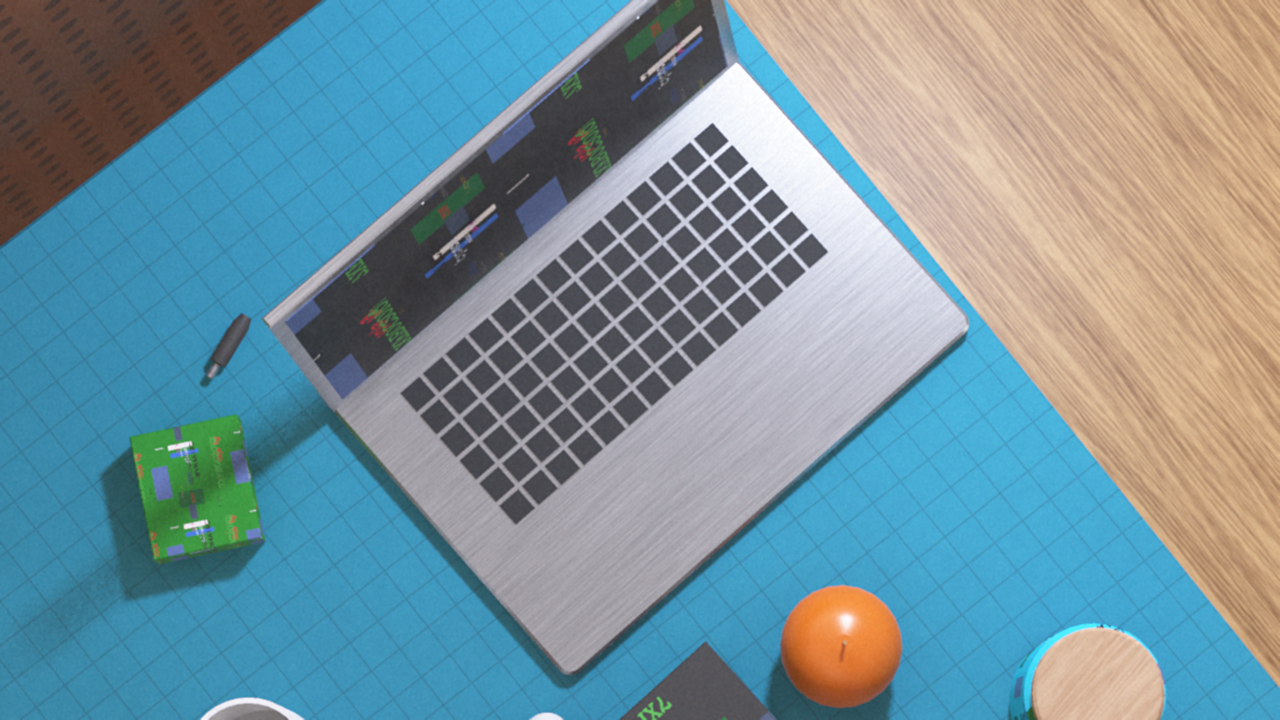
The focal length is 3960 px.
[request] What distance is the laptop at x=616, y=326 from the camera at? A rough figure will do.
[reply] 2.5m
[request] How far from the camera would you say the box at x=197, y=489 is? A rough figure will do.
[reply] 2.5m
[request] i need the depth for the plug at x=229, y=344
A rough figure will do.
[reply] 2.5m
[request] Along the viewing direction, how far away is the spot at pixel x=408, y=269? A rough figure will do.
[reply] 2.4m
